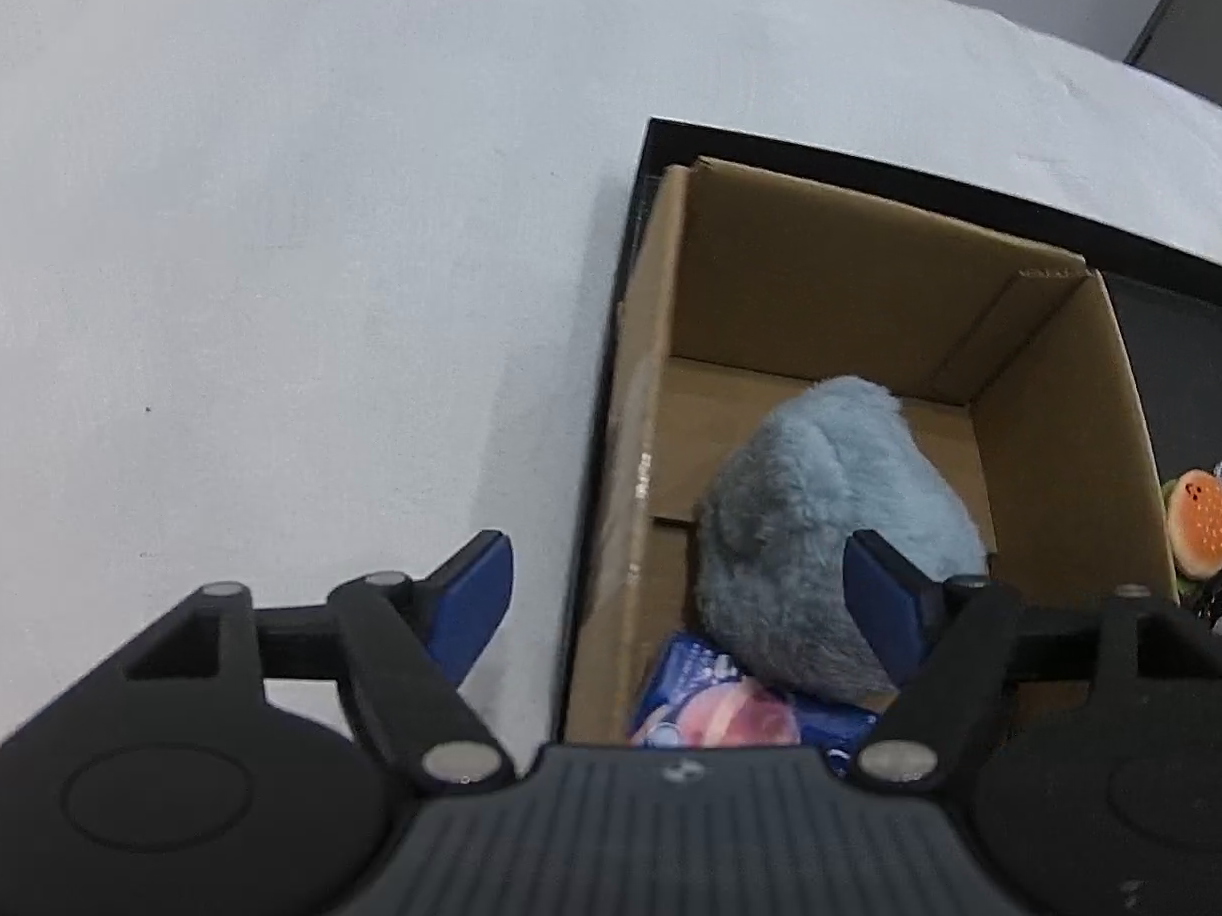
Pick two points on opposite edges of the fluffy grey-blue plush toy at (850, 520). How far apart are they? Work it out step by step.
Physical span ≈ 7.5 cm
Opposite edges: (742, 662), (913, 440)
Span in pixels = √((913 − 742)² + (662 − 440)²) = 280 px
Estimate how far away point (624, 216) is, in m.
0.336
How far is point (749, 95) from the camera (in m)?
0.414
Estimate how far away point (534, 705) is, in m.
0.210
